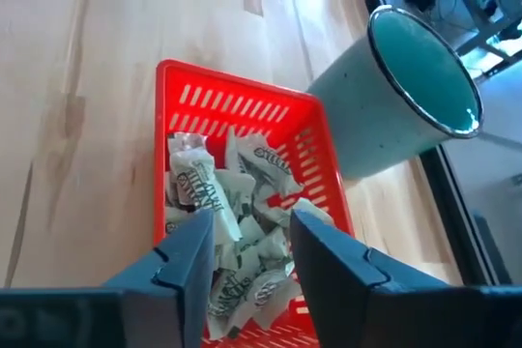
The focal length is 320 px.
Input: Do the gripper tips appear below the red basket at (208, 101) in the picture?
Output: Yes.
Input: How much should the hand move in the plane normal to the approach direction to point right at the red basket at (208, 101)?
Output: Left: 2.4 centimeters, up: 2.8 centimeters.
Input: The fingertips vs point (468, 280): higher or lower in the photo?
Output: Higher.
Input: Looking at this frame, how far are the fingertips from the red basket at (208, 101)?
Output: 11.0 centimeters.
